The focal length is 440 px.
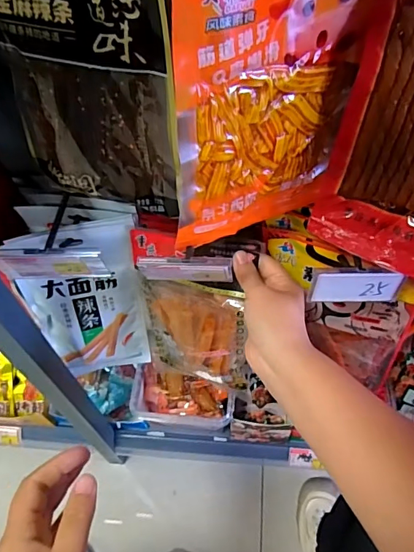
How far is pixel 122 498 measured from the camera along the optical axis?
0.804 m

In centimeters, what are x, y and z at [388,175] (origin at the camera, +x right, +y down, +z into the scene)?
(14.6, -8.1, 35.1)

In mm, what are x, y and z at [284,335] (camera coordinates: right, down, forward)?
(67, 51, 381)

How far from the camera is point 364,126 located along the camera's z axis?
1.099 feet

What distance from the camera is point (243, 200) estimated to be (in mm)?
370

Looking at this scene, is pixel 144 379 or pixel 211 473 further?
pixel 211 473

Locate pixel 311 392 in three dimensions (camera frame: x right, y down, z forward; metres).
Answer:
(0.086, 0.095, 0.361)

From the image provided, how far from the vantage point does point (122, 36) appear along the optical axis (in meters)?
0.279

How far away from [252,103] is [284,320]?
0.602ft

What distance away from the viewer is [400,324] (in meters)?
0.462

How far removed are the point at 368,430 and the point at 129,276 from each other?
0.963ft

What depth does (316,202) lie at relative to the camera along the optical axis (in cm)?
39.8

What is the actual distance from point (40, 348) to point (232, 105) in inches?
12.68

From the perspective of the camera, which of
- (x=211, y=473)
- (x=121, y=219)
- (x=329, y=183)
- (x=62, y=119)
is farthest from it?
(x=211, y=473)

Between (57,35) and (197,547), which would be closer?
(57,35)

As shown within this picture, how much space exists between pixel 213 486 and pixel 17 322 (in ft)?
1.831

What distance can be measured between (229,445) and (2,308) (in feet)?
1.928

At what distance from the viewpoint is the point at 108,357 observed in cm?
58.7

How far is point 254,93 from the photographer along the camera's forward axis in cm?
29.6

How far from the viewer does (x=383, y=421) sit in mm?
340

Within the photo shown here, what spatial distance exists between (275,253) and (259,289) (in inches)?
3.44

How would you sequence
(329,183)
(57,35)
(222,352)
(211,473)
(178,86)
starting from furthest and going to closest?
(211,473)
(222,352)
(329,183)
(57,35)
(178,86)

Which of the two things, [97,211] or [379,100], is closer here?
[379,100]
